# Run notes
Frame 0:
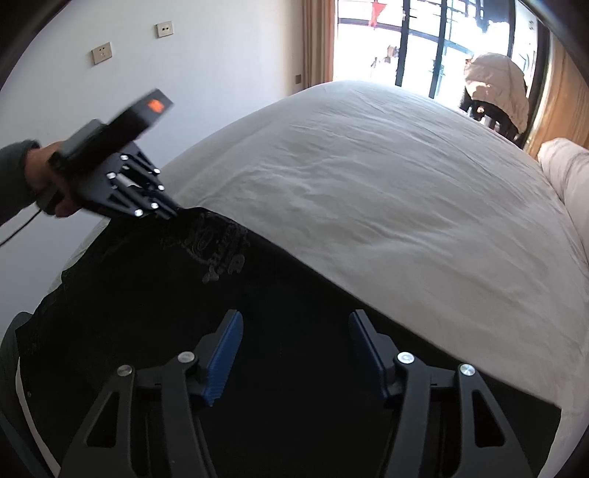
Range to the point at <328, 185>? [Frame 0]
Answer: 30.4 centimeters
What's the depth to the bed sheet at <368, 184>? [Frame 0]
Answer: 31.1 centimeters
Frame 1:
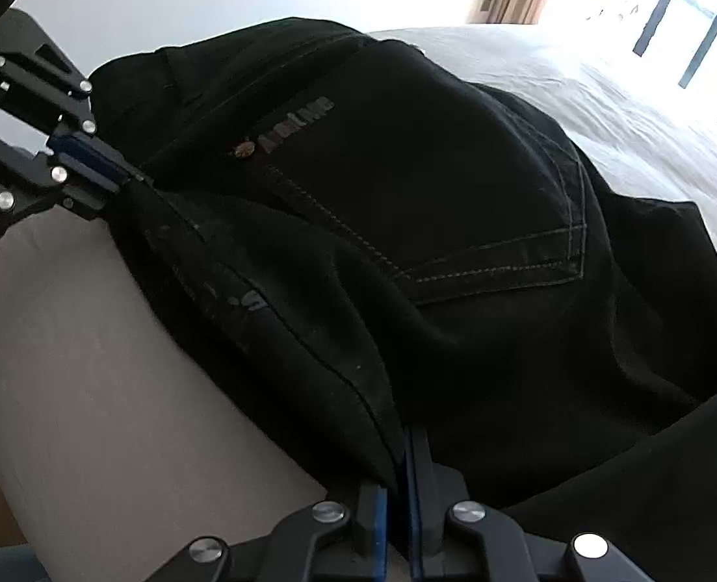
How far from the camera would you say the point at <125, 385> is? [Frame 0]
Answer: 5.3 centimeters
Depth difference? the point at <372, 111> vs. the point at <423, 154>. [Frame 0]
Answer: 14.4 centimeters
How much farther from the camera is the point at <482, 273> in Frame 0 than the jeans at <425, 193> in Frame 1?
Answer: 7.5 centimeters
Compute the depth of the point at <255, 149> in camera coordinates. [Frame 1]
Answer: 16.2 centimeters
